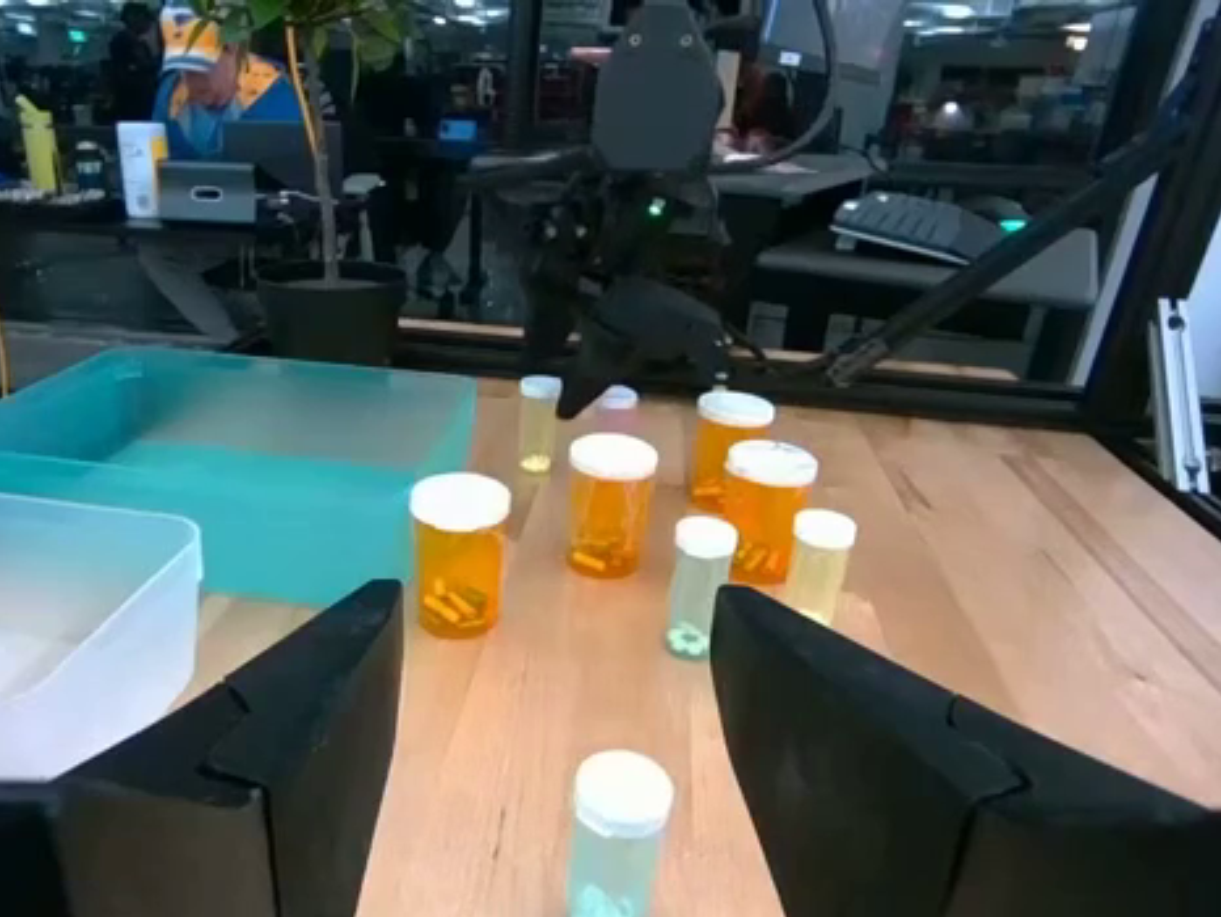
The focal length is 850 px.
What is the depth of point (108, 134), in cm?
207.1
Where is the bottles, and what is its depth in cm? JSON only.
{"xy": [611, 499], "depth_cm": 41.9}
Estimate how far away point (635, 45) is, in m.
0.388
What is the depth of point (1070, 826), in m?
0.050
